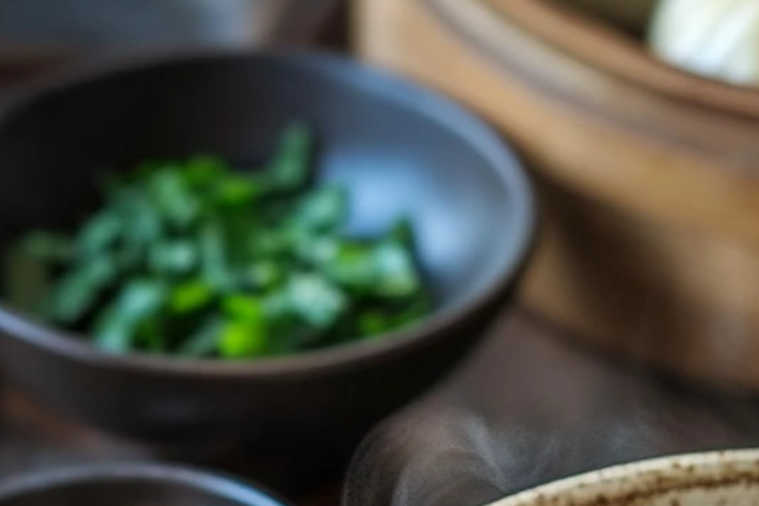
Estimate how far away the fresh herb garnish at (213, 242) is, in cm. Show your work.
Edge pixels: (31, 317), (403, 221)
Real size: about 8.6 cm
Apparent size = sqrt((403 - 31)^2 + (317 - 221)^2) = 384 px
Focal length: about 4440 px
Distance from the camera = focal length * real size / apparent size = 4440 * 8.6 / 384 = 99.4 cm
